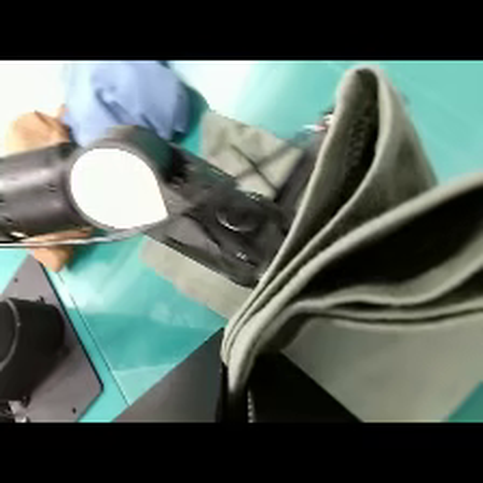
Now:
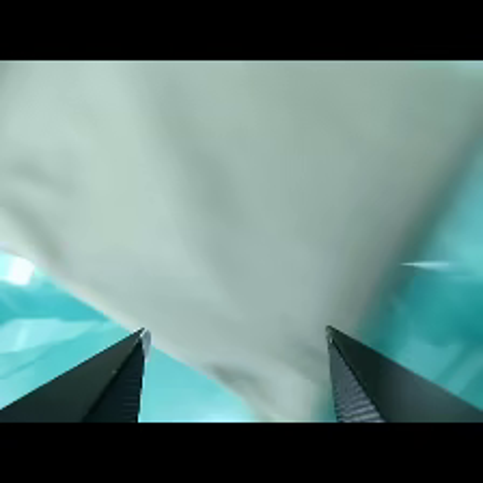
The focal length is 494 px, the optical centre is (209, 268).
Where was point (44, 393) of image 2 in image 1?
on the gripper
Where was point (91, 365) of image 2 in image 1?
on the gripper
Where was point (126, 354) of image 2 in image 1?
on the gripper
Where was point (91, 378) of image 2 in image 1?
on the gripper
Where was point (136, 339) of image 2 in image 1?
on the gripper
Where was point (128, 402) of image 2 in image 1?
on the gripper
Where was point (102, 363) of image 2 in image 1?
on the gripper
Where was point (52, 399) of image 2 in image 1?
on the gripper
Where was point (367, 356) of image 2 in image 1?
on the gripper
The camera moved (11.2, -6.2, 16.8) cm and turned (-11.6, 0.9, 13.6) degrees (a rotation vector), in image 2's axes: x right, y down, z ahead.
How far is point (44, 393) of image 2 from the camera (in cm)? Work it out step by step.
In image 1: it moves with the camera, so can't triangulate
Depth by eye ≈ 11.9 cm
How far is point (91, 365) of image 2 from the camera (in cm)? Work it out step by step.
In image 1: it moves with the camera, so can't triangulate
Depth by eye ≈ 13.6 cm
